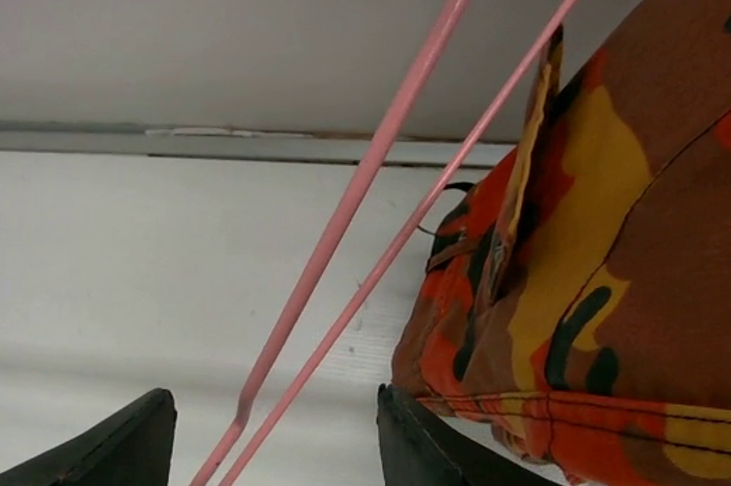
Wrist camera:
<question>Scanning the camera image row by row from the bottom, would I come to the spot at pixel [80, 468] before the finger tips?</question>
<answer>Yes.</answer>
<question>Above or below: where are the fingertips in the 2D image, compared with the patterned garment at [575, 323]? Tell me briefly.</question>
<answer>The fingertips appear below the patterned garment at [575, 323] in the 2D image.</answer>
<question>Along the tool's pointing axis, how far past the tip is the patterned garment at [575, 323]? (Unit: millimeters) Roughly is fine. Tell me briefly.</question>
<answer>30 millimetres in the pointing direction.</answer>
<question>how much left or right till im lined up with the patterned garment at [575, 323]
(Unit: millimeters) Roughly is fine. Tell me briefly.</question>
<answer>Around 93 millimetres to the right.</answer>
